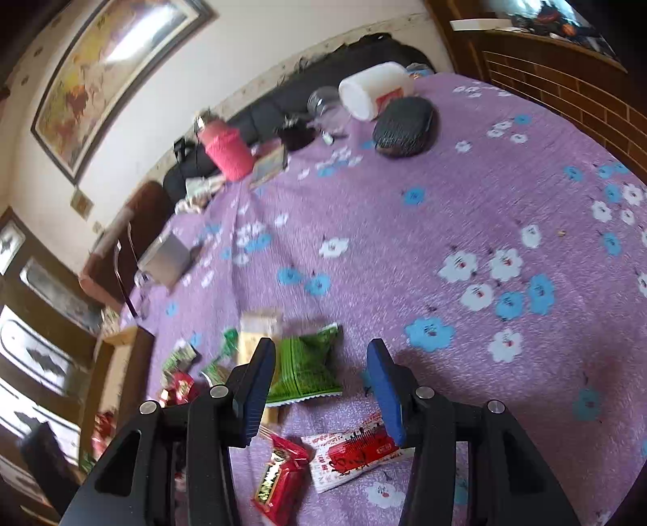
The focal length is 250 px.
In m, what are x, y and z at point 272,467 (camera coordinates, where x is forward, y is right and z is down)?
(0.118, -0.029, 0.115)

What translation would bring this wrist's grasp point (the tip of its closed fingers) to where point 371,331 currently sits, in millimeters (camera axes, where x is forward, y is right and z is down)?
(32, 34, -2)

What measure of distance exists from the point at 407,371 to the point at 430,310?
7.0 cm

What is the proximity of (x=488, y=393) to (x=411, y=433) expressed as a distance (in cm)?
7.8

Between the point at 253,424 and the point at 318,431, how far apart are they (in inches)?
3.26

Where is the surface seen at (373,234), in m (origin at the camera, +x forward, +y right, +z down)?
(0.208, 0.046, -0.039)

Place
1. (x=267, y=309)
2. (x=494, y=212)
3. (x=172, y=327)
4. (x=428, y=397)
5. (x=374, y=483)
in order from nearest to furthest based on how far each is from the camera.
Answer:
(x=428, y=397) < (x=374, y=483) < (x=494, y=212) < (x=267, y=309) < (x=172, y=327)

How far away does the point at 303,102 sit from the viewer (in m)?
1.136

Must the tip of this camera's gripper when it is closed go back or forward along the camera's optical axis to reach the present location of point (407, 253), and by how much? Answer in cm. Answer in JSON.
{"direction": "forward", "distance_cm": 5.2}

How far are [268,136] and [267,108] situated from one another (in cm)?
17.8

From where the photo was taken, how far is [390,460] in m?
0.100

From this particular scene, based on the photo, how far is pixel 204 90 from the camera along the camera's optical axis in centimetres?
114.6

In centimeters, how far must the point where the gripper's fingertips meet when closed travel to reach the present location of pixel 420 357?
6.0

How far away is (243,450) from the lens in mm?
151

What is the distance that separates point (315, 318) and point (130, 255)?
5.174ft

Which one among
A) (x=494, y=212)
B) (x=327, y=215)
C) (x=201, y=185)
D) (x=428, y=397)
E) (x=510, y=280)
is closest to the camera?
(x=428, y=397)

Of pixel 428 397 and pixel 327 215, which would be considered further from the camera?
pixel 327 215

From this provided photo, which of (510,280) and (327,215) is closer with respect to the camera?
(510,280)

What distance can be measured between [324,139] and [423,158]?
22.6 cm

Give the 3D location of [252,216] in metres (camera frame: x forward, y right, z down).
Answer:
(0.341, -0.096, -0.091)

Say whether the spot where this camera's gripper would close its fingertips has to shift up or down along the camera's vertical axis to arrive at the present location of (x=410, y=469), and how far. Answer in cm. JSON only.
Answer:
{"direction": "down", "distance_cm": 6.6}

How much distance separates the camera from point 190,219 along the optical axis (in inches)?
21.21

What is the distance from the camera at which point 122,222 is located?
1.206 meters

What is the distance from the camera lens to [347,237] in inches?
8.70

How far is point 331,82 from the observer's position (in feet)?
3.458

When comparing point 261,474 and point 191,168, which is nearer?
point 261,474

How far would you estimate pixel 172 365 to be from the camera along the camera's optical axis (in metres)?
0.222
